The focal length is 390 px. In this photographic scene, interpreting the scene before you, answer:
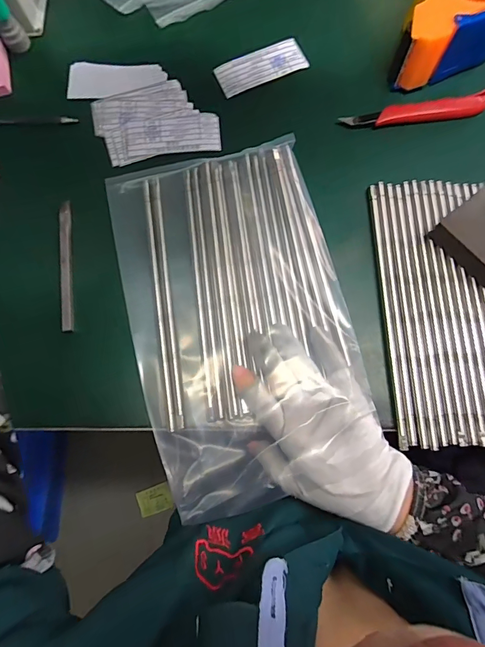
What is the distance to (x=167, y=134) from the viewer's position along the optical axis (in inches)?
15.78

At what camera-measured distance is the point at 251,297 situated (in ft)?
1.156

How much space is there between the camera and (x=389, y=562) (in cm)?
22.4

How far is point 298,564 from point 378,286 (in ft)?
0.793

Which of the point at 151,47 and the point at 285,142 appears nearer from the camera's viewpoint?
the point at 285,142

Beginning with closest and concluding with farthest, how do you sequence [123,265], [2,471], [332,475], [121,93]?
[2,471], [332,475], [123,265], [121,93]

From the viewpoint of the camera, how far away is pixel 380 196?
37.6 centimetres

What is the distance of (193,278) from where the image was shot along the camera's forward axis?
0.362 m

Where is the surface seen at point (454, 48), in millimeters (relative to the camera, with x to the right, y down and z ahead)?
(204, -265, 374)

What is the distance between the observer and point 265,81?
1.361 feet

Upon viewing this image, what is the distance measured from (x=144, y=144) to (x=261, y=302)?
0.211 m

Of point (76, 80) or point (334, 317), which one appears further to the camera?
point (76, 80)

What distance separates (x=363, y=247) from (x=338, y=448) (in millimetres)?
187

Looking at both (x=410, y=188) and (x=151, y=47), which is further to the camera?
(x=151, y=47)

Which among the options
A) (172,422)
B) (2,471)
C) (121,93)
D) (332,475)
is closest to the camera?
(2,471)

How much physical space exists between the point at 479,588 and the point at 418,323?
208mm

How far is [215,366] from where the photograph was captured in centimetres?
34.2

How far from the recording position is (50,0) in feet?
1.456

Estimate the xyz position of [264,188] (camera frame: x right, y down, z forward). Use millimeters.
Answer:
(22, -131, 373)

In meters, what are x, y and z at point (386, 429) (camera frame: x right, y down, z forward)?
(0.123, 0.090, 0.333)

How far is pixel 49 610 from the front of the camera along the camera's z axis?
0.506 ft

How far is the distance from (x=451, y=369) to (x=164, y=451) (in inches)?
10.08

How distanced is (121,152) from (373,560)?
0.413 meters
